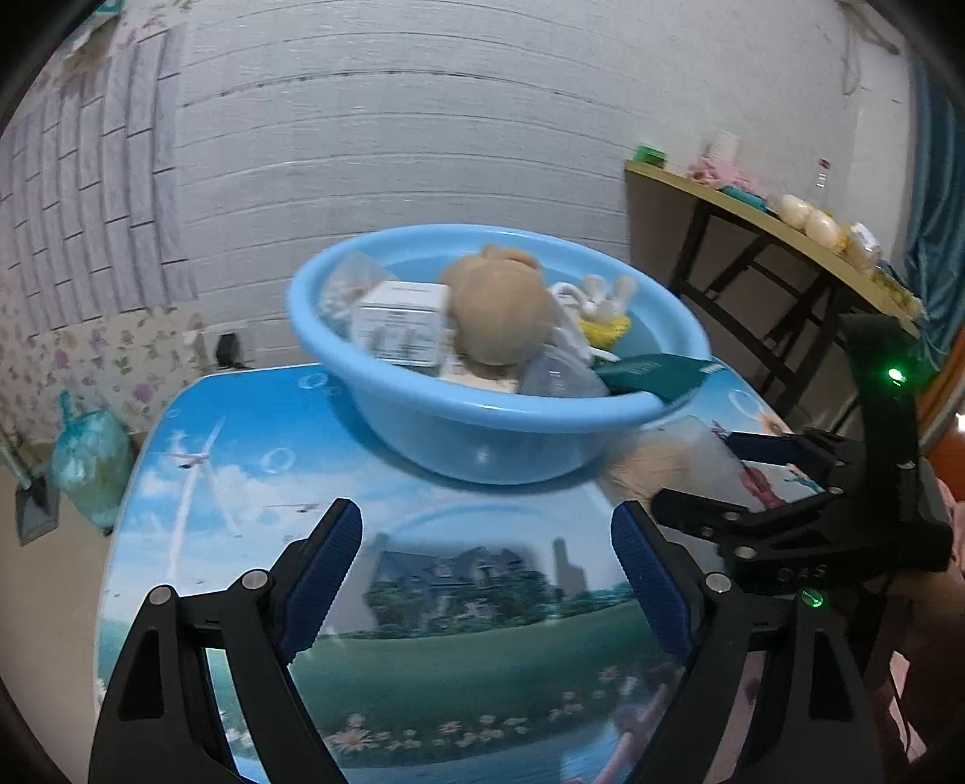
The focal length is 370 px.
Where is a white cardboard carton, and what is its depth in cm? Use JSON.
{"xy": [401, 323], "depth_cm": 14.2}
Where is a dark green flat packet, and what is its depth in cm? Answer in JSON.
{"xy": [655, 371], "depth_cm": 15.1}
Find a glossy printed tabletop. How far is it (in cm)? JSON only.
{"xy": [242, 483], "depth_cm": 18.7}
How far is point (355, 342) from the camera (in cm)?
14.4
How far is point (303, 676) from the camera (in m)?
0.114
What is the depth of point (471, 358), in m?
0.158
